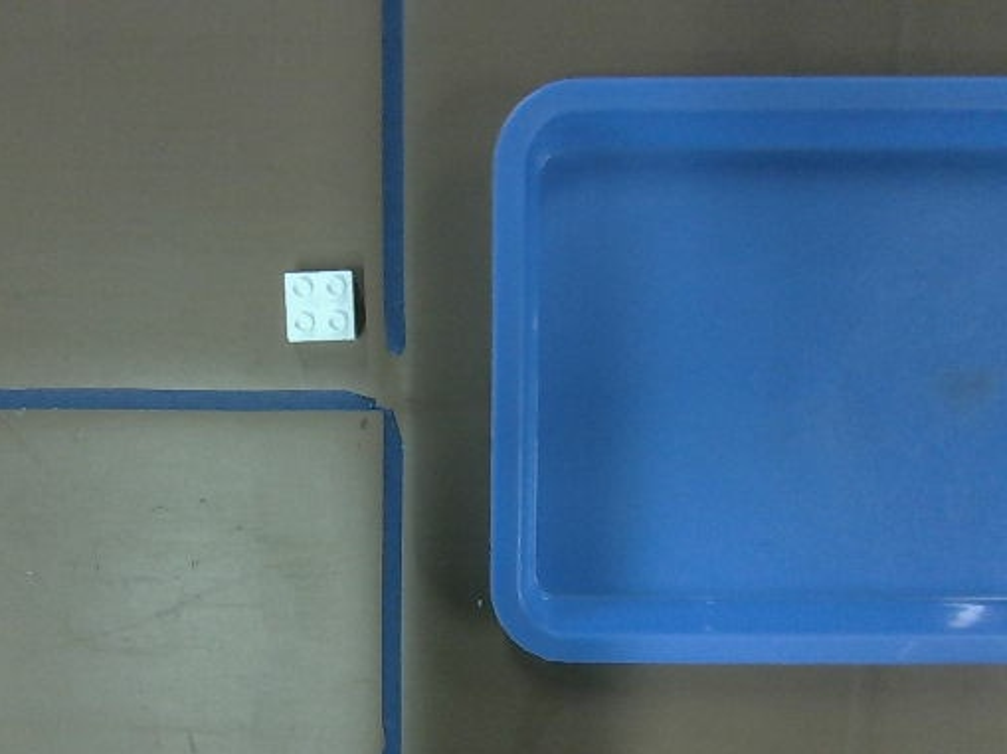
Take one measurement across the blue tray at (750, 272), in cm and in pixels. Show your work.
Actual size ~ 24.5 cm
Edge pixels: (748, 80), (748, 661)
Apparent size = 661 - 80 = 581 px
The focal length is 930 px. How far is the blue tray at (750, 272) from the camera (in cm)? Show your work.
Distance = focal length * actual size / apparent size = 930 * 24.5 / 581 = 39.2 cm
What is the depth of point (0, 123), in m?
0.43
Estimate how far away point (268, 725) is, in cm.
47.2
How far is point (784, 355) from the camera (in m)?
0.44
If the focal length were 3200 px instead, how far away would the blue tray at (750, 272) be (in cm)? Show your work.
Distance = focal length * actual size / apparent size = 3200 * 24.5 / 581 = 134.9 cm
